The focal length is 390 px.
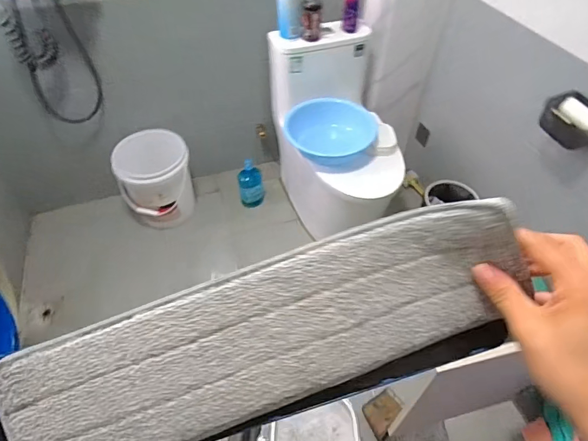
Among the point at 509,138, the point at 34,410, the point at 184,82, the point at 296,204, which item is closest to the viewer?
the point at 34,410

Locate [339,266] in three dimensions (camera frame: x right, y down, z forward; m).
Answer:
(0.035, 0.036, 0.310)

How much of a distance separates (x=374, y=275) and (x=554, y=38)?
1214 mm

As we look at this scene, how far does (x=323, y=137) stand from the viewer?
140.2cm

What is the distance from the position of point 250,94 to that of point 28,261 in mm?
1055

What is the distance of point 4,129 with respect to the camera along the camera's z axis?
1324 mm

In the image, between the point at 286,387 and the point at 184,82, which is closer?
the point at 286,387

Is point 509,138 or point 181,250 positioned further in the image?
point 181,250

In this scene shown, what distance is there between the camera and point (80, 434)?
0.288 metres

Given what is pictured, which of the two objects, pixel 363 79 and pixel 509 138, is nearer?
pixel 509 138

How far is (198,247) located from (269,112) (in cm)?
64.6

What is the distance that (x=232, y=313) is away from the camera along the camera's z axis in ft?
0.996

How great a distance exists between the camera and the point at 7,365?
0.942ft

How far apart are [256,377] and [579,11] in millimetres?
1256

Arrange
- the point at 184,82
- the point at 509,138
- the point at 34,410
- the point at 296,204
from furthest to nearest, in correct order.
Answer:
the point at 296,204 > the point at 184,82 > the point at 509,138 > the point at 34,410

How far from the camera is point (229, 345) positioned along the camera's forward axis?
0.301m

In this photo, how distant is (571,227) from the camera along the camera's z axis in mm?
1232

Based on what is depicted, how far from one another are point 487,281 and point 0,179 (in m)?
1.654

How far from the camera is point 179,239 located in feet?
5.122

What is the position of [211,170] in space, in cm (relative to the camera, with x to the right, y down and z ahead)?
(-36.0, -21.6, 172.1)

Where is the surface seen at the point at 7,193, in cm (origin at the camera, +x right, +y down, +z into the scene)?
(-105.1, -10.0, 144.9)

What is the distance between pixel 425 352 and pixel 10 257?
1675 mm

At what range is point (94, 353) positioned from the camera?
29.4 cm
